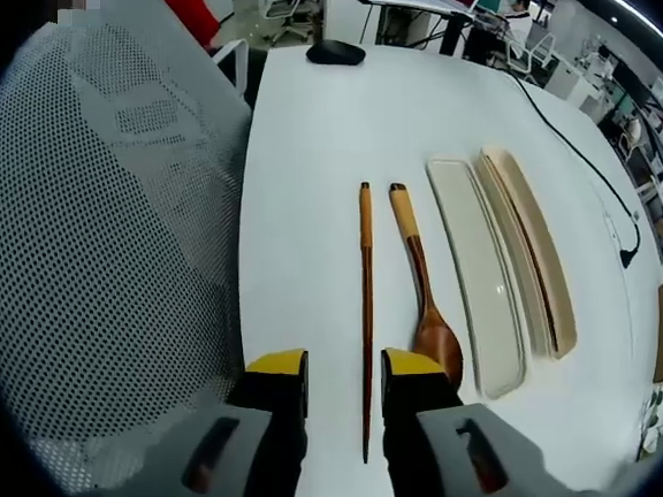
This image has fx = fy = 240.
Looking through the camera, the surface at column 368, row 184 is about 0.214 meters away.
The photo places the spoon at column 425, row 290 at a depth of 0.174 meters.
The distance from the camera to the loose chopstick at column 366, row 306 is 0.174 meters.
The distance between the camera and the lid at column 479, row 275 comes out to 0.184 meters.
